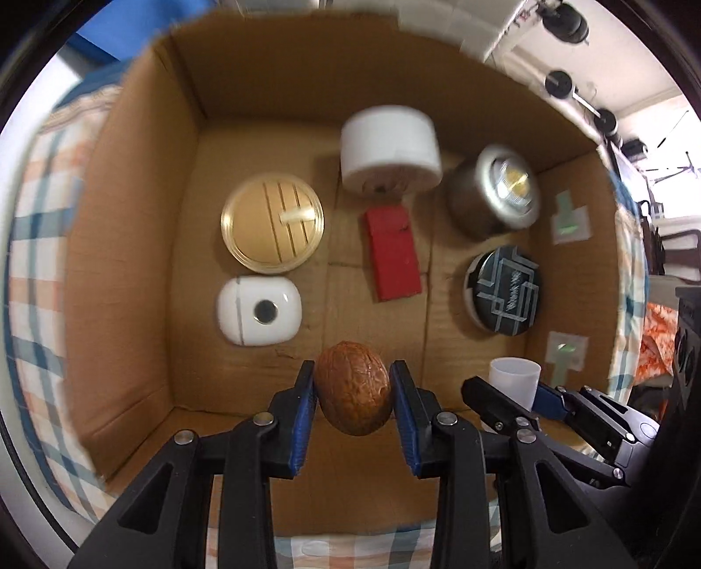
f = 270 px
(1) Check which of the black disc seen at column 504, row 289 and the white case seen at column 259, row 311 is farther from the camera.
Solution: the black disc
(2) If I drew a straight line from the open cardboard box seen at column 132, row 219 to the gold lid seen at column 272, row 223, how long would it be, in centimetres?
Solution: about 8.6 centimetres
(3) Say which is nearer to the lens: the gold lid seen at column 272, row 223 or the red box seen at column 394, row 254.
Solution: the gold lid
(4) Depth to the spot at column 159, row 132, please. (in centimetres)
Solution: about 10.9 centimetres
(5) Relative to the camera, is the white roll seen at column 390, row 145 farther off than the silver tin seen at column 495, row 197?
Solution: no
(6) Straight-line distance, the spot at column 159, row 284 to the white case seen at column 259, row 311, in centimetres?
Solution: about 7.8 centimetres
